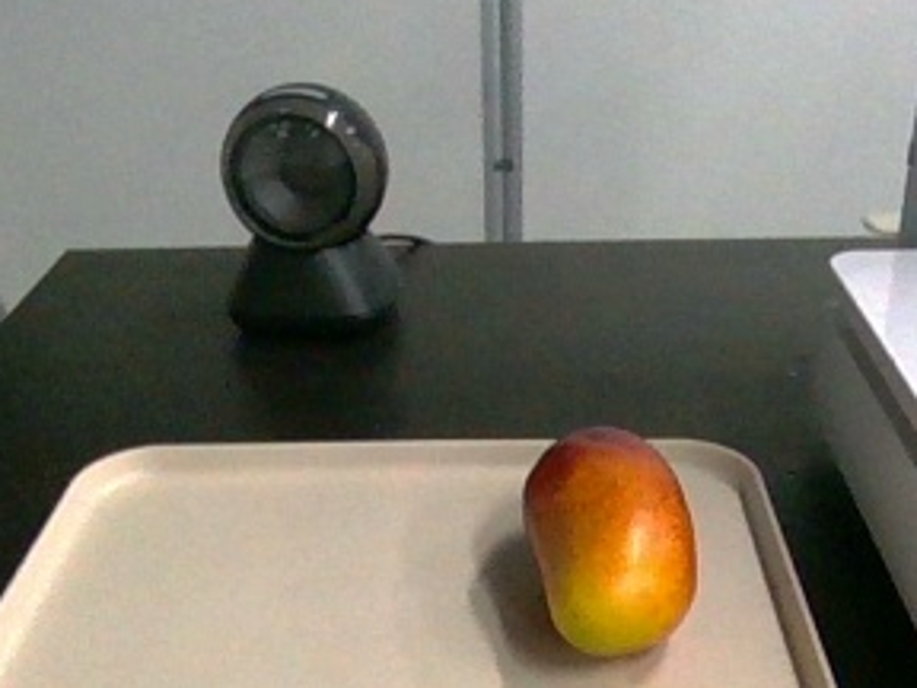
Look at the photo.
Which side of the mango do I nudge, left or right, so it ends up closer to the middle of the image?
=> right
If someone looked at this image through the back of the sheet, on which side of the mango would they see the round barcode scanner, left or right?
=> right
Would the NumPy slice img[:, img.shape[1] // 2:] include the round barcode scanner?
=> no
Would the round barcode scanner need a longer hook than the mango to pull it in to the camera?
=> yes
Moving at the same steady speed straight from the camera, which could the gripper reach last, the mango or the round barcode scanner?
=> the round barcode scanner
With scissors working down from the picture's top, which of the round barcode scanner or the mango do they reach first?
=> the round barcode scanner
